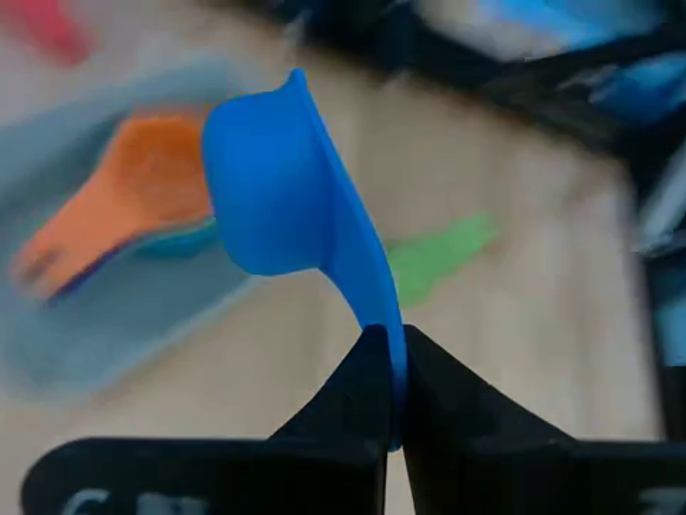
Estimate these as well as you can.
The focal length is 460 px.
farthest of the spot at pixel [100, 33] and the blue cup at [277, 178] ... The spot at pixel [100, 33].
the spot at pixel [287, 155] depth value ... 13.0 centimetres.
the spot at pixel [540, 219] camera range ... 45.9 centimetres.
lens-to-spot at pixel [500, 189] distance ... 45.4 centimetres.
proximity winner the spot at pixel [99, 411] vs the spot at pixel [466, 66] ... The spot at pixel [99, 411].
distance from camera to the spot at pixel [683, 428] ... 42.7 centimetres.
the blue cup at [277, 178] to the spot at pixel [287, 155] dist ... 0.7 centimetres.
